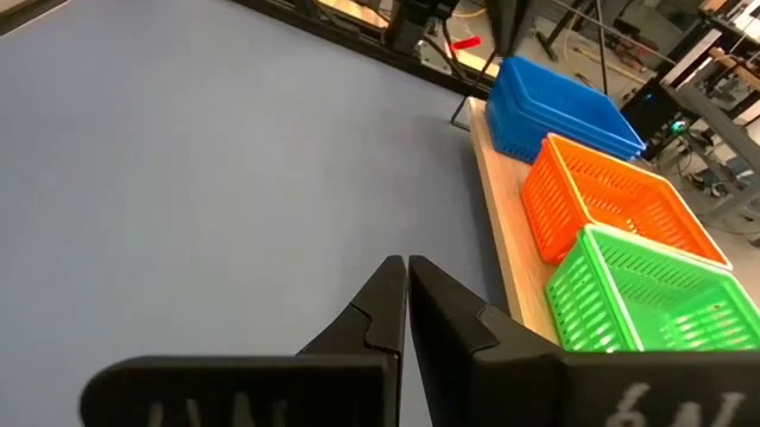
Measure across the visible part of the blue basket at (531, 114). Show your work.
Physical span ≈ 16.8 cm
Opposite edges: (490, 95), (632, 157)
Span in pixels = √((632 - 490)² + (157 - 95)²) = 155 px
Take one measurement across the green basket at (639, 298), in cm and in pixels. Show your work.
Physical span ≈ 15.5 cm
Opposite edges: (546, 288), (741, 288)
Span in pixels = 741 - 546 = 195 px
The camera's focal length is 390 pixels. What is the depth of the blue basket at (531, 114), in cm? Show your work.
Distance from the camera = focal length × physical span / span in pixels = 390 × 16.8 / 155 = 42.3 cm
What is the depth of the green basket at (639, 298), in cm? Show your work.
Distance from the camera = focal length × physical span / span in pixels = 390 × 15.5 / 195 = 31.0 cm
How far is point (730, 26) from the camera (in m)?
3.00
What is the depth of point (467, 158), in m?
0.48
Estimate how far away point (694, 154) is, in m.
3.28
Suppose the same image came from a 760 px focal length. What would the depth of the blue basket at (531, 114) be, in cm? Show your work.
Distance from the camera = focal length × physical span / span in pixels = 760 × 16.8 / 155 = 82.4 cm
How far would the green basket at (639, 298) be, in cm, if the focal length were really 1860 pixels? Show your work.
Distance from the camera = focal length × physical span / span in pixels = 1860 × 15.5 / 195 = 147.8 cm
